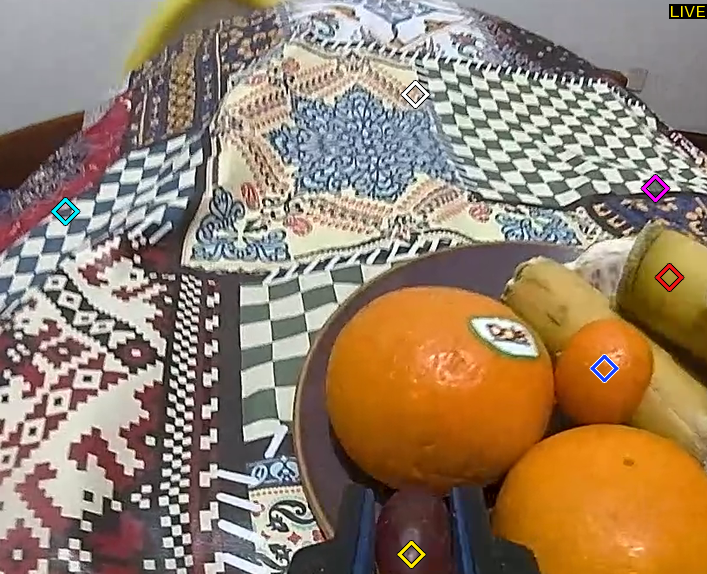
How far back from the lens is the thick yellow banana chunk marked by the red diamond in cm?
15.4 cm.

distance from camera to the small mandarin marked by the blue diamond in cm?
13.5 cm.

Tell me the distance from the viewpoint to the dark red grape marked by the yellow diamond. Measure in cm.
10.9 cm.

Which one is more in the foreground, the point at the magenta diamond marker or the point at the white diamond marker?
The point at the magenta diamond marker.

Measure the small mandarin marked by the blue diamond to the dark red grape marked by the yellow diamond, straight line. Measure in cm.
7.3 cm.

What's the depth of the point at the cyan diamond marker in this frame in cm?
32.1 cm.

